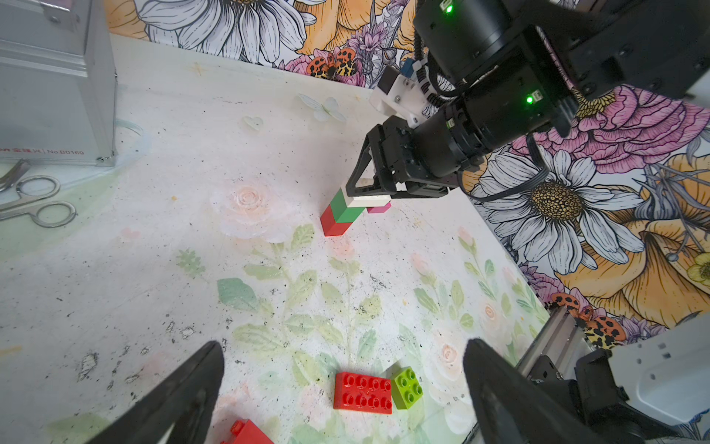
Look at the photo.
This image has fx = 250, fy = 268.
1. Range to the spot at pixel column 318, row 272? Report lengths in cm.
35 cm from the camera.
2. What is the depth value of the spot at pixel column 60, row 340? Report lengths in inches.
8 in or so.
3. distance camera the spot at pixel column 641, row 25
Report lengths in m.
The depth is 0.13 m.
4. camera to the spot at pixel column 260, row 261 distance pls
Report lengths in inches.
I'd say 12 in.
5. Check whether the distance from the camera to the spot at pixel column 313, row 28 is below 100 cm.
yes
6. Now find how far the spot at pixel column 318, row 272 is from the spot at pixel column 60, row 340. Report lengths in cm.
Straight line: 24 cm.
